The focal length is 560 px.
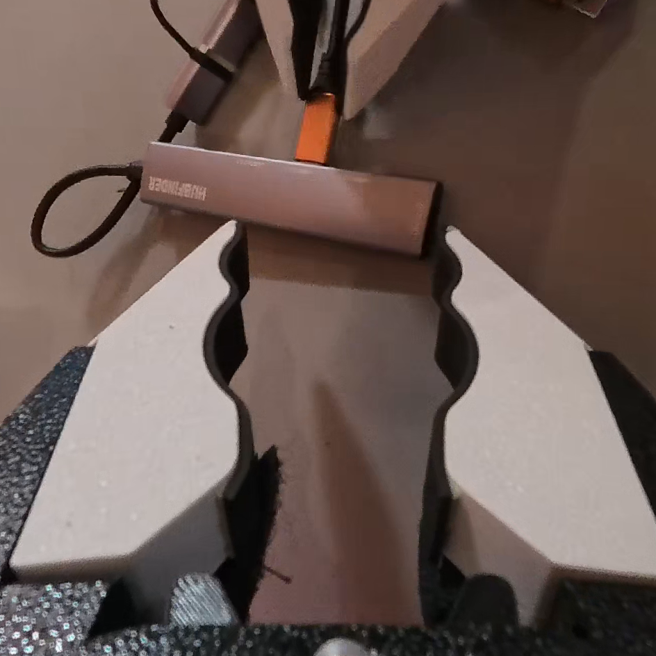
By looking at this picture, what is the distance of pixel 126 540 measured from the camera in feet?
0.22

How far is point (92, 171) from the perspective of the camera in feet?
0.72

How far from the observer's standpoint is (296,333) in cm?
17.6

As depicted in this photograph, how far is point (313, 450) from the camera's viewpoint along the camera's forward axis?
0.562 ft

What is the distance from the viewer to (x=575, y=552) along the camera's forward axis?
2.57 inches

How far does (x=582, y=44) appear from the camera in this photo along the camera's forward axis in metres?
0.14

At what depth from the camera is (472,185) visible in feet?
0.49

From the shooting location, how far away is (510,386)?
8.6 centimetres
